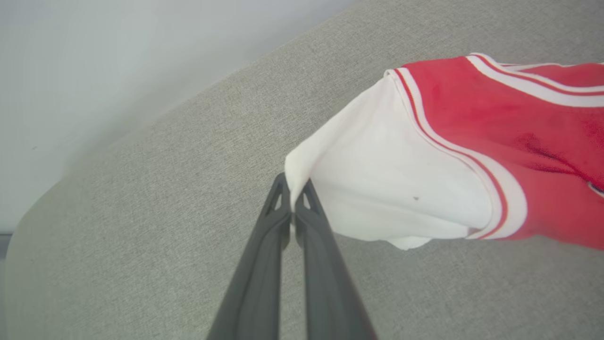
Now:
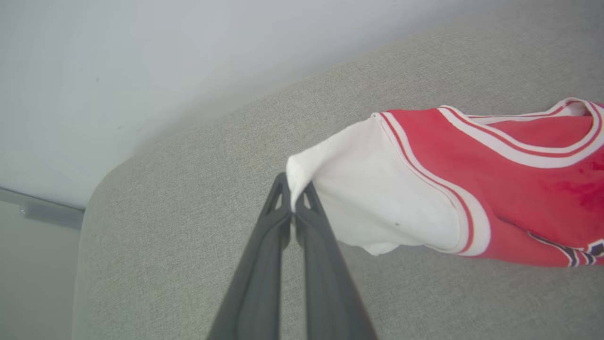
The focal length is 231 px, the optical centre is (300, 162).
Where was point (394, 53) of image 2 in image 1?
[347, 20]
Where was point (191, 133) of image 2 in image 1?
[96, 158]
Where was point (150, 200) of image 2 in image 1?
[58, 256]
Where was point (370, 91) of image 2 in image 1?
[317, 81]
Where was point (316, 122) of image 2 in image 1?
[250, 131]
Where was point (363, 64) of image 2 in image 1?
[308, 40]
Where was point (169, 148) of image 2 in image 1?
[73, 181]
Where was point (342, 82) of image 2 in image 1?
[282, 68]
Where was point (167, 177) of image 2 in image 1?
[73, 223]
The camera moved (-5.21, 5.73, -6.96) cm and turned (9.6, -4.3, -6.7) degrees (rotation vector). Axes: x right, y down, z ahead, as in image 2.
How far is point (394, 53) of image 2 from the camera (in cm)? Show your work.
Same point in image 1: (347, 20)
Lens distortion: small
Corrected for the turn = (347, 20) rotated by (-9.6, 4.3, 6.7) degrees = (374, 73)
Disparity in x = 374 − 394 = -20 px
Pixels from centre = 374 − 300 = 74 px
Depth = (focal length × move right − pixels from centre × move ahead) ÷ disparity = (231 × (-5.21) − 74 × (-6.96)) ÷ (-20) = (-1203.51 − (-515.04)) ÷ (-20) = -688.47 ÷ (-20) = 34.4 cm
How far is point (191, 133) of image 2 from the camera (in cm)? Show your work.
Same point in image 1: (96, 158)
Lens distortion: too large to triangulate
Depth ≈ 34.5 cm
